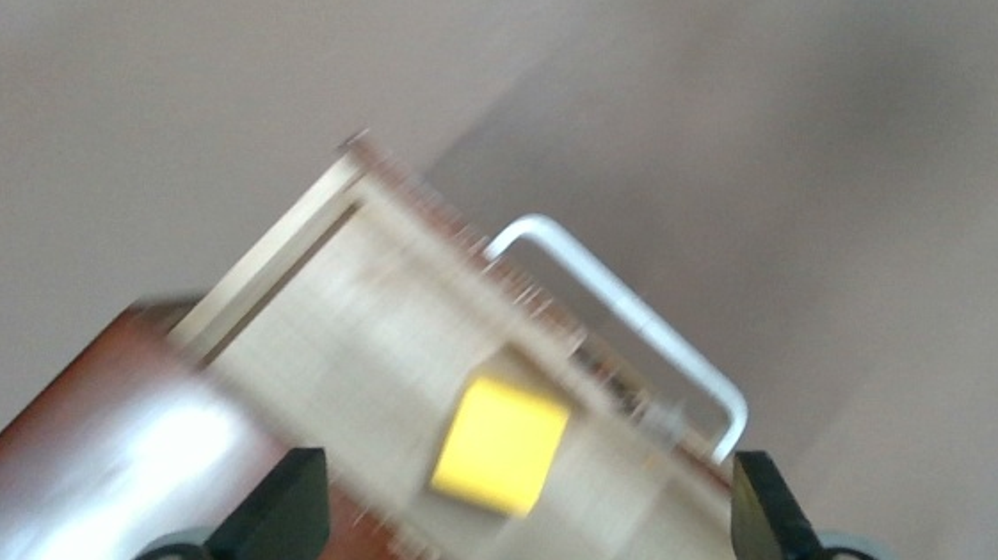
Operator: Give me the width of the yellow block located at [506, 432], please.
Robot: 5.0 centimetres.
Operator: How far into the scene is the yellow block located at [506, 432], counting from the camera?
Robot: 32.4 centimetres.
